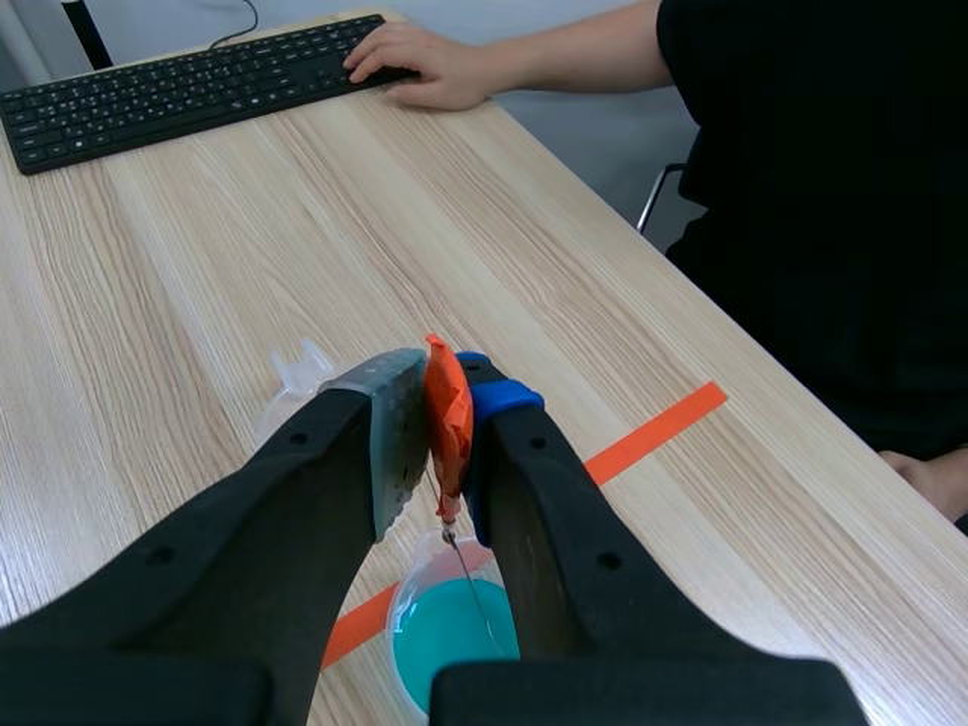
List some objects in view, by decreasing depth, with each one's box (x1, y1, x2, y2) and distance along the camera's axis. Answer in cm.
- black keyboard: [0, 15, 408, 174]; 57.2 cm
- orange tape strip: [322, 383, 726, 669]; 35.6 cm
- cup with teal liquid: [386, 529, 519, 723]; 34.4 cm

